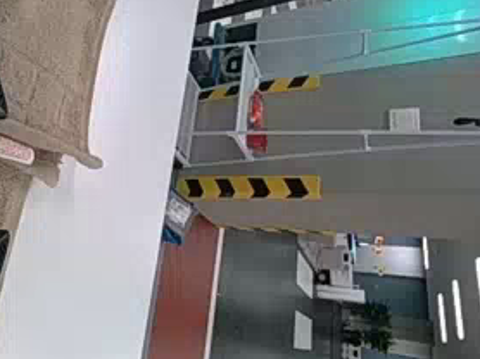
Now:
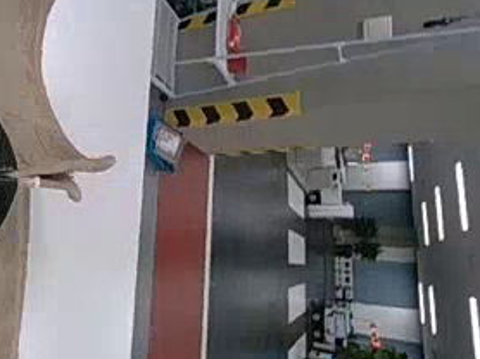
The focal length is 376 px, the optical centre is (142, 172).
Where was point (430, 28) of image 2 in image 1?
[463, 126]
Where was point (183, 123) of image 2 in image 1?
[195, 193]
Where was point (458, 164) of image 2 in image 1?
[479, 262]
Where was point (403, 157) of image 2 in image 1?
[417, 244]
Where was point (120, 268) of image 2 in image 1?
out of view
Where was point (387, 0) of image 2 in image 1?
[415, 93]
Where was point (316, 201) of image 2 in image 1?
[326, 281]
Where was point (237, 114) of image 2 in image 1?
[252, 191]
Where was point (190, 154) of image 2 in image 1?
[200, 225]
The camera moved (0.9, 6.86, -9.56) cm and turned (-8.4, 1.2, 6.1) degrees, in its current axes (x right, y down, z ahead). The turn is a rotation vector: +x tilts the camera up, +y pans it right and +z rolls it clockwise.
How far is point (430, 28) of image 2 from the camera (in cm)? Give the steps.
Match in image 1: (463, 126)
Lens distortion: too large to triangulate
Depth by eye ≈ 169.8 cm
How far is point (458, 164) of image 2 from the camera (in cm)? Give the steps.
Match in image 1: (479, 262)
Lens distortion: too large to triangulate
Depth by eye ≈ 692.3 cm
